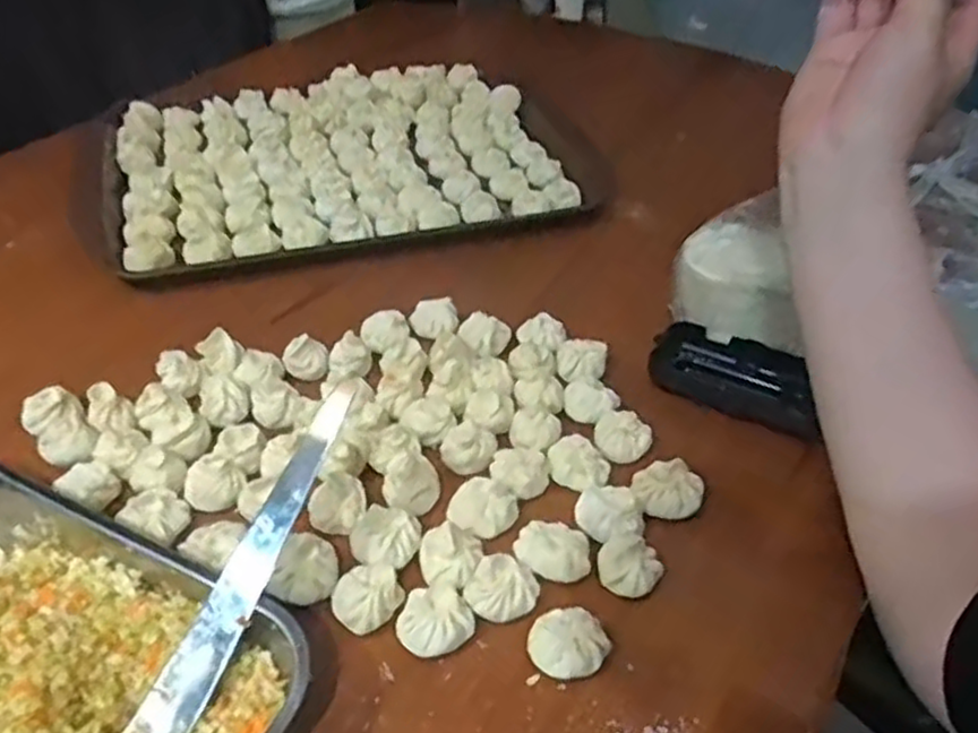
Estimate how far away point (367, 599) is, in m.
0.362
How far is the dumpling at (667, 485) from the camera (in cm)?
42.6
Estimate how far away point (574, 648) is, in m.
0.352
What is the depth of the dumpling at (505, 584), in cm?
37.9
